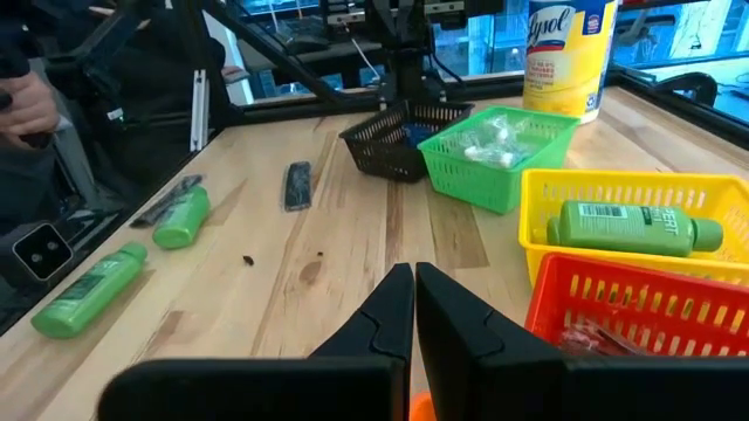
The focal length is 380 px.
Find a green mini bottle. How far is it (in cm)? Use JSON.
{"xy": [63, 319], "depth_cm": 28.8}
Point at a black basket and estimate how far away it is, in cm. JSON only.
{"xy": [386, 158], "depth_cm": 44.5}
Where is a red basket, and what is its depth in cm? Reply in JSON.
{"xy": [677, 313], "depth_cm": 19.5}
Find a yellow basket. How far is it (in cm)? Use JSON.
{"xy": [710, 197], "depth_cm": 27.9}
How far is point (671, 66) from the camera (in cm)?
339.3
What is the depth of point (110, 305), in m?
0.33
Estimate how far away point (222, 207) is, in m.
0.46
